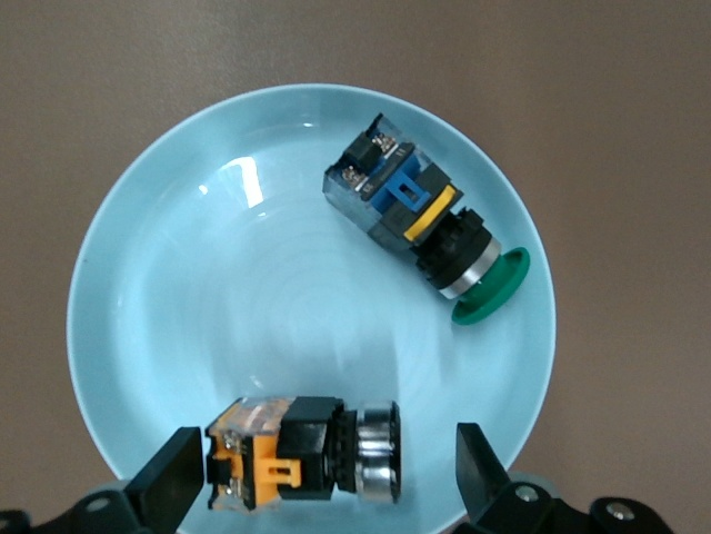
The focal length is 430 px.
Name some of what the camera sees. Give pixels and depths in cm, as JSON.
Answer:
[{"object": "orange switch", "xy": [301, 451], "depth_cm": 14.7}, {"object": "green cap", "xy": [492, 287], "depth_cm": 15.7}]

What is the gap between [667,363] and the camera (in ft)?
0.64

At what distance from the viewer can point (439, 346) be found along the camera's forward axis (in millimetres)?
184

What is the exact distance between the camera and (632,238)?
0.631ft

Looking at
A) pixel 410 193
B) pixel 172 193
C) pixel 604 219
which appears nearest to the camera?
pixel 410 193

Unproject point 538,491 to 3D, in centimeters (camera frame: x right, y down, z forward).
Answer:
(4.3, 5.3, 10.3)

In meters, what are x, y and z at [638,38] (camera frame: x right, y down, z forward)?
(0.126, -0.105, 0.193)

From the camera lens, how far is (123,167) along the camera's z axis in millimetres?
176

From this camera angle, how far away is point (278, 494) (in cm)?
14.9

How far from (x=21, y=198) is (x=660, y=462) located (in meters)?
0.30

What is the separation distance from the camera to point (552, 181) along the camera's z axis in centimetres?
19.0

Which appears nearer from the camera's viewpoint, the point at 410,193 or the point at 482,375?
the point at 410,193

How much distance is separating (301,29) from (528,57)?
0.328ft

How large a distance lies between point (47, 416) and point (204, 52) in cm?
16.3

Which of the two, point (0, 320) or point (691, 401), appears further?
point (691, 401)

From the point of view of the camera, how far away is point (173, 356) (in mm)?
175

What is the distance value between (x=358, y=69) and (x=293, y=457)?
0.16 m

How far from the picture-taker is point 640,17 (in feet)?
0.63
